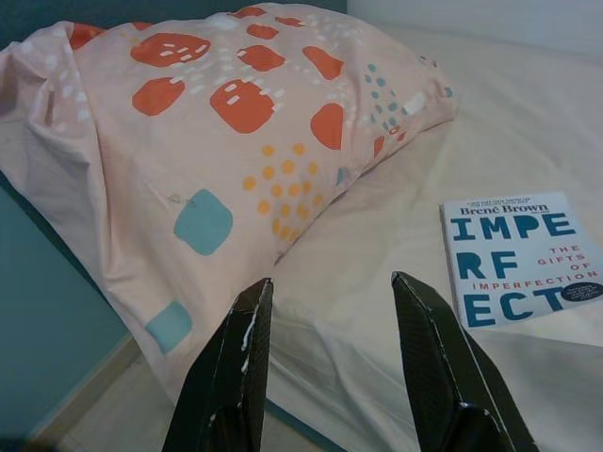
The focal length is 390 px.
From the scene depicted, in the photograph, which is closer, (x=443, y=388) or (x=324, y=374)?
(x=443, y=388)

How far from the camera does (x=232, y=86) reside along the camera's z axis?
1.341 feet

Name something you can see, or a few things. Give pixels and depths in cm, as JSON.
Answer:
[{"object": "book", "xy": [523, 259], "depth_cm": 40.4}, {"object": "pillow", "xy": [216, 132], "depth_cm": 37.4}]

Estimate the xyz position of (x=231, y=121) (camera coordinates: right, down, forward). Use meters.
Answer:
(-0.073, -0.104, 0.385)

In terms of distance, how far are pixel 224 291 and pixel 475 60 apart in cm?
75.7

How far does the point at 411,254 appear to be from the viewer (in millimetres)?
444

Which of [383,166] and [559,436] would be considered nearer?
[559,436]

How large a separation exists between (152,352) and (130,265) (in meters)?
0.08

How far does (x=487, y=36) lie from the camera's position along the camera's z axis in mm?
867

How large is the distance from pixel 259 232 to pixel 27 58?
277 millimetres

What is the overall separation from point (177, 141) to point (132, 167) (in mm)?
47

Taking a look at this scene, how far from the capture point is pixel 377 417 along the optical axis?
14.87 inches

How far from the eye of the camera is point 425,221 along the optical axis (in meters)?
0.48

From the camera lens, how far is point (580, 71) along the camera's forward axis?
773mm

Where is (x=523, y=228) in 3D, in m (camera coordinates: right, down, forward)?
(0.249, 0.002, 0.437)

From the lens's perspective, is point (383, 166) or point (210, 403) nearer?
point (210, 403)

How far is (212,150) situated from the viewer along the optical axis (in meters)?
0.36

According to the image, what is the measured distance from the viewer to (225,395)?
0.07 metres
